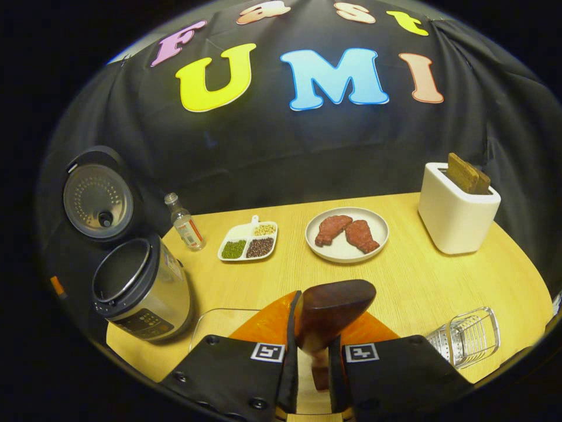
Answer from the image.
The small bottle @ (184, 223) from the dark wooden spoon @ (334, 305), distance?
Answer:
~21.3 in
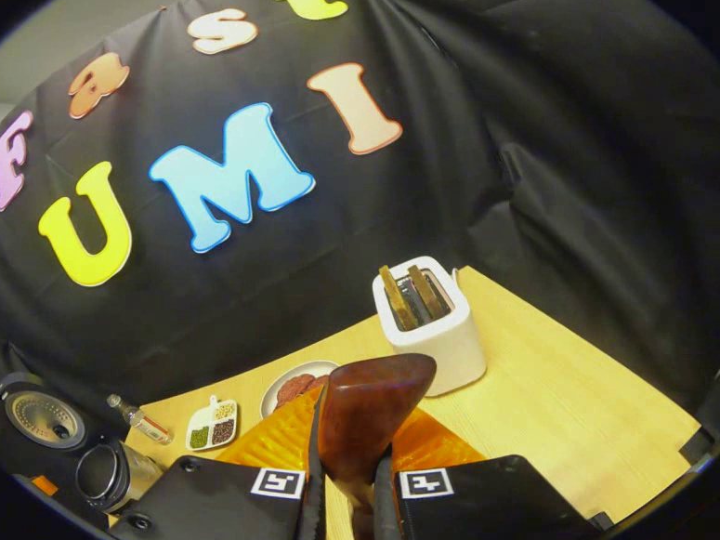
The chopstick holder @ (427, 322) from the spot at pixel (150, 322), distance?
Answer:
~29.6 in
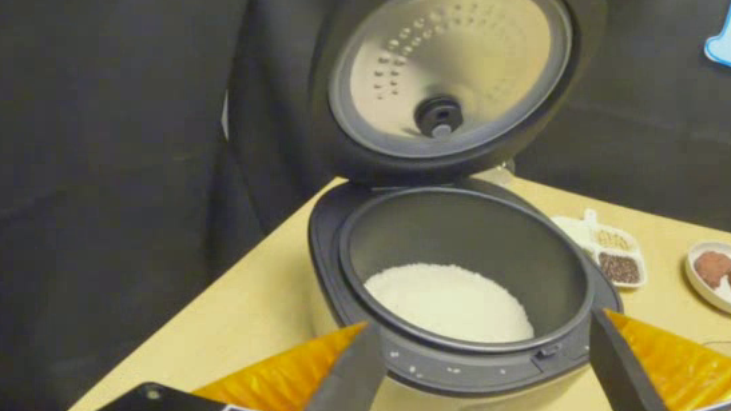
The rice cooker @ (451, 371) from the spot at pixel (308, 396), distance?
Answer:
~6.6 in
